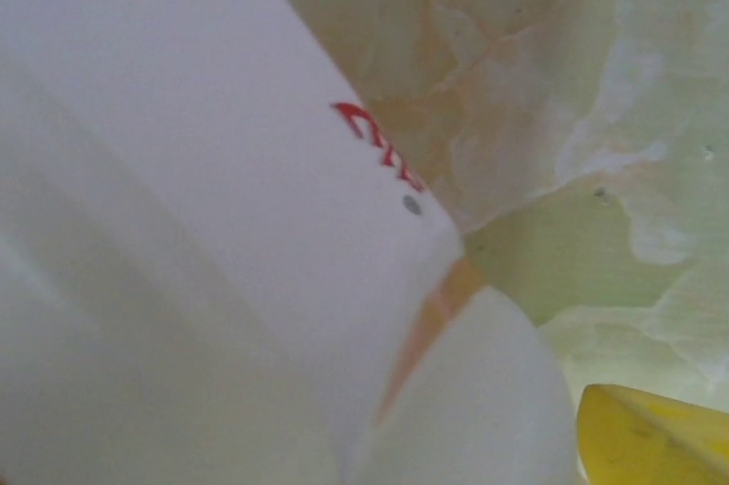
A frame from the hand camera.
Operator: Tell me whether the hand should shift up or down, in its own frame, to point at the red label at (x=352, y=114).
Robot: Up.
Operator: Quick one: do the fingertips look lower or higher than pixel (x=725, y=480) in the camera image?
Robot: Higher.
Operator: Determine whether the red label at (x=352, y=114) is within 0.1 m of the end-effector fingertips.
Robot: Yes.
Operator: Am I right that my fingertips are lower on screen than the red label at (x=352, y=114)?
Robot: Yes.
